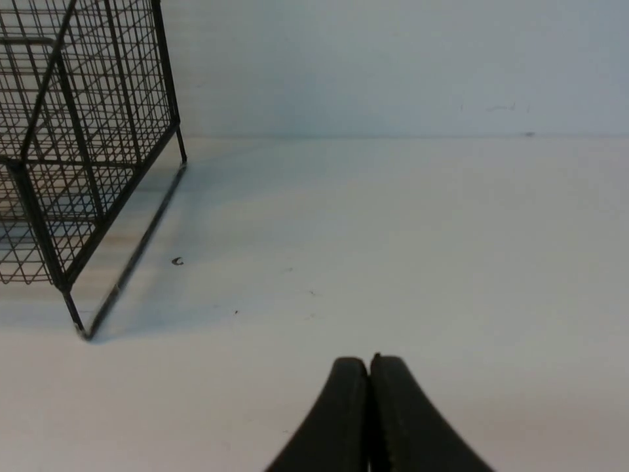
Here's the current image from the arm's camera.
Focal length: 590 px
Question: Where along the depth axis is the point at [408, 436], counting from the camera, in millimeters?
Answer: Approximately 83 millimeters.

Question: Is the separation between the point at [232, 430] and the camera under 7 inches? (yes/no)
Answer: No.

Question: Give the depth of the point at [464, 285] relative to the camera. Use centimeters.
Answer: The point at [464, 285] sits about 37.8 centimeters away.

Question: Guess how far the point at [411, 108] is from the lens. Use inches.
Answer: About 22.0 inches.

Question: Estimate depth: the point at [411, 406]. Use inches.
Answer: 3.6 inches, roughly.

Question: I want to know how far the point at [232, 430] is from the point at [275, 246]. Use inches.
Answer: Approximately 6.4 inches.

